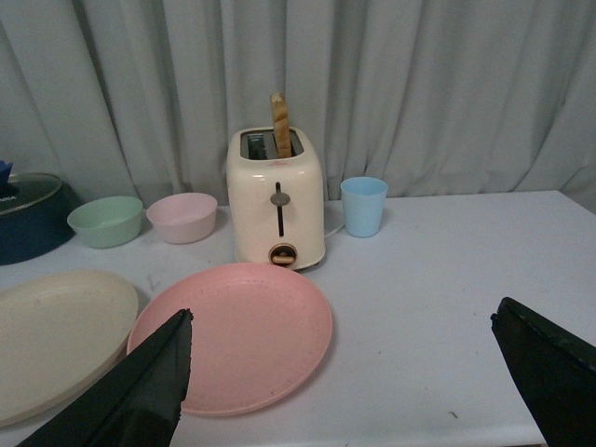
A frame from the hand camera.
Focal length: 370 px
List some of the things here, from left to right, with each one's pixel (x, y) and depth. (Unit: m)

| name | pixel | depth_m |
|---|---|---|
| dark blue pot | [34, 209] | 0.590 |
| beige plate | [60, 332] | 0.460 |
| green bowl | [110, 222] | 0.697 |
| pink bowl | [179, 218] | 0.701 |
| pink plate | [260, 331] | 0.451 |
| cream toaster | [276, 203] | 0.463 |
| bread slice | [278, 106] | 0.515 |
| blue cup | [363, 198] | 0.591 |

